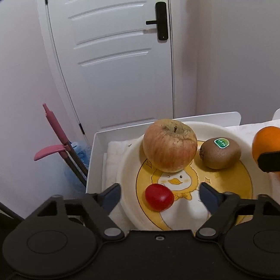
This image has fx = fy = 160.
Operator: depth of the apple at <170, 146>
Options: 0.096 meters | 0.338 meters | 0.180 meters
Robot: 0.180 meters
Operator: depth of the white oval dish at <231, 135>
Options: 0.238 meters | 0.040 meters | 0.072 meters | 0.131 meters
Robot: 0.238 meters
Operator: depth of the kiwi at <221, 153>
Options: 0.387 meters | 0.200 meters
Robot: 0.200 meters
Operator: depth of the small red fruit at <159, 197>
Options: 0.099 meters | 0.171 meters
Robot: 0.171 meters
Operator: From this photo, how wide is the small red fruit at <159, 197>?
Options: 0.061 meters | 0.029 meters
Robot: 0.029 meters
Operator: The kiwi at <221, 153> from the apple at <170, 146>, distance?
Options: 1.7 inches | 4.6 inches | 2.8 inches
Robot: 2.8 inches
